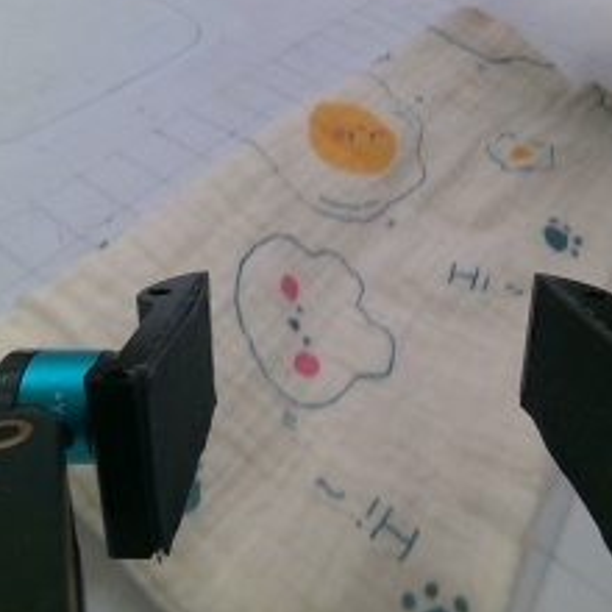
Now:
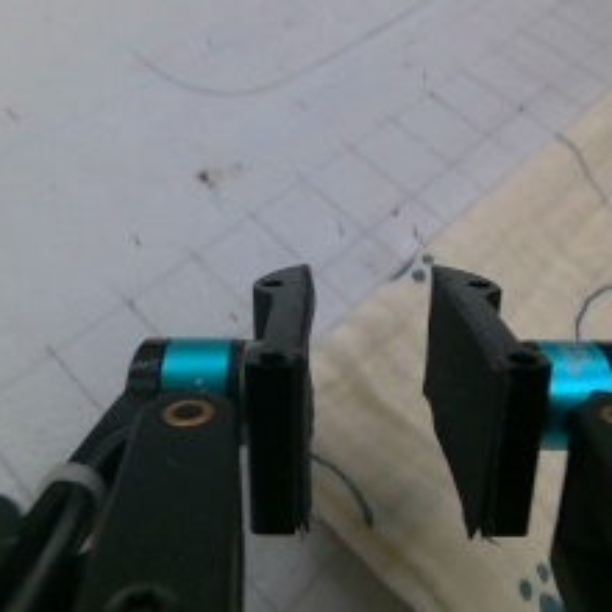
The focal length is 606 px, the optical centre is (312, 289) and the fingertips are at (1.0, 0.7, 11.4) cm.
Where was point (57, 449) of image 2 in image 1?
out of view
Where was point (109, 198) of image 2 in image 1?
out of view
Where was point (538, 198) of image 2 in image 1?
[219, 174]
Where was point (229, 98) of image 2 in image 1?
out of view
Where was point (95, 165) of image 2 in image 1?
out of view
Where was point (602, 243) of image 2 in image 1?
[271, 202]
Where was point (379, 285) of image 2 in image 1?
[77, 260]
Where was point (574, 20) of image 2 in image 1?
[293, 65]
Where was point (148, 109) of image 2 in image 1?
out of view
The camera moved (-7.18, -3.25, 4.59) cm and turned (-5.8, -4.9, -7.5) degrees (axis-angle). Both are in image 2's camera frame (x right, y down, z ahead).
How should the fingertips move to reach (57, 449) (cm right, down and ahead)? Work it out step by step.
In image 1: out of view, so can't triangulate
Depth by eye ≈ 12.0 cm
Right of the camera = (x - centre x) * depth / focal length = (57 - 312) * 12.0 / 606 = -5.0 cm
Down from the camera = (y - centre y) * depth / focal length = (449 - 289) * 12.0 / 606 = 3.2 cm
Offset = (right, down, depth) - fingertips = (-5.0, 3.2, 12.0) - (1.0, 0.7, 11.4) = (-6.0, 2.5, 0.6) cm
Between the fingers? no
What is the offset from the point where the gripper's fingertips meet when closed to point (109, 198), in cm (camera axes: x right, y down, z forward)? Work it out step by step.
In image 1: out of view, so can't triangulate
Depth by eye ≈ 15.5 cm
Right of the camera = (x - centre x) * depth / focal length = (109 - 312) * 15.5 / 606 = -5.2 cm
Down from the camera = (y - centre y) * depth / focal length = (198 - 289) * 15.5 / 606 = -2.3 cm
Offset = (right, down, depth) - fingertips = (-5.2, -2.3, 15.5) - (1.0, 0.7, 11.4) = (-6.2, -3.0, 4.1) cm
Between the fingers? no
